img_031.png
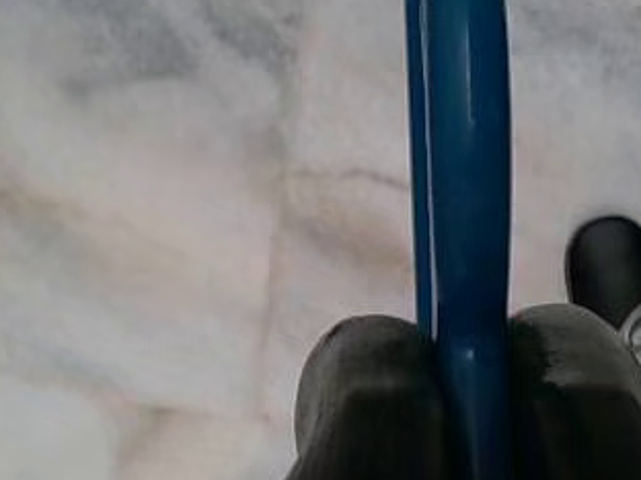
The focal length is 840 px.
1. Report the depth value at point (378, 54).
61.9 centimetres
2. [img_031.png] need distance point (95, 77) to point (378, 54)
22.4 centimetres
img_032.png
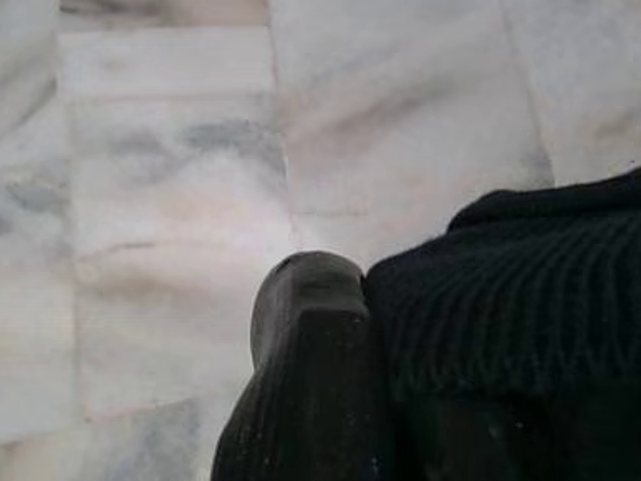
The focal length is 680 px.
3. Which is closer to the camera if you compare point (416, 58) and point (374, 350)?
point (374, 350)
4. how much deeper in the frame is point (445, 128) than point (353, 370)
77.8 centimetres
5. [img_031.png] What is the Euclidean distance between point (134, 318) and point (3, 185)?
15.2 centimetres
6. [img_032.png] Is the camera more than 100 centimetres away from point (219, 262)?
no
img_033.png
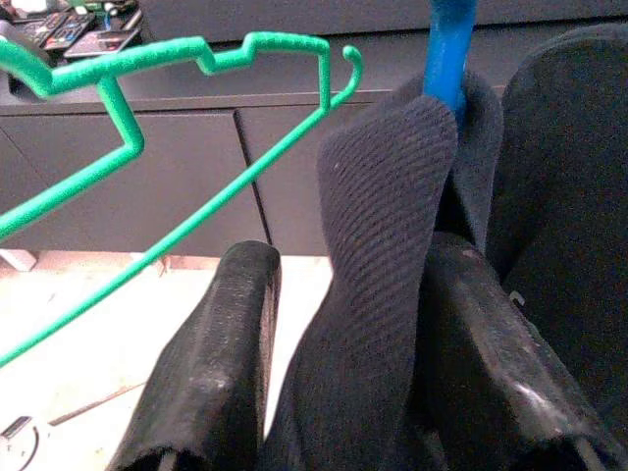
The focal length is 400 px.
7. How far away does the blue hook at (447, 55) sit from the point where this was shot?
7.1 centimetres
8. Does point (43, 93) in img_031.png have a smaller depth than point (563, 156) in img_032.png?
yes
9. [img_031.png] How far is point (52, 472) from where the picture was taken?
72.2 centimetres
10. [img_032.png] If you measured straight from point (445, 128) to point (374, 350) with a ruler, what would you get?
80.3 centimetres
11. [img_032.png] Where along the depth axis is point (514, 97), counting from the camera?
85.3 centimetres
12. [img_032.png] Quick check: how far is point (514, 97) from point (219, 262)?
42.5 centimetres
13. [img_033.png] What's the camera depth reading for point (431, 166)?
6.4 centimetres
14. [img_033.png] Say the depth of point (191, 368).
5.6 centimetres
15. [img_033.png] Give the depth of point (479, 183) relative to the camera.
8.3 centimetres
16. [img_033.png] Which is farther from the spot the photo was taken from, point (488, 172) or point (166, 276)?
point (166, 276)
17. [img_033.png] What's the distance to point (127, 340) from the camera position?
92.0 centimetres
